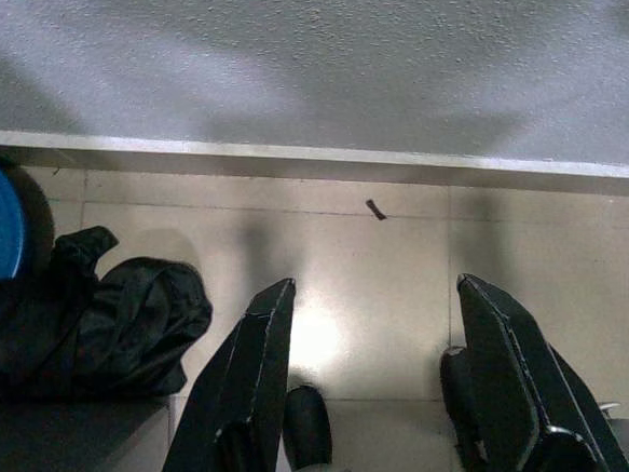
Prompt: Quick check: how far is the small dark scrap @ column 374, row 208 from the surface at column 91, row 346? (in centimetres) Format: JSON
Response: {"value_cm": 45.1}

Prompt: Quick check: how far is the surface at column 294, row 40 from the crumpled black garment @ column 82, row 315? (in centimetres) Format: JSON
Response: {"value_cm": 45.8}

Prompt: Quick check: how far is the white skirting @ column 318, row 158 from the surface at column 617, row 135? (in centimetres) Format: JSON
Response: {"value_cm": 36.7}

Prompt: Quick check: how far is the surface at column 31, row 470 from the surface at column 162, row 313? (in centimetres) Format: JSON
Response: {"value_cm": 27.0}

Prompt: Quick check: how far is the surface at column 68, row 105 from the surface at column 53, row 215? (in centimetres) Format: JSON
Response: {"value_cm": 25.3}

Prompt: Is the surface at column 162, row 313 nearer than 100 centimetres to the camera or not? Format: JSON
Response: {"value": true}

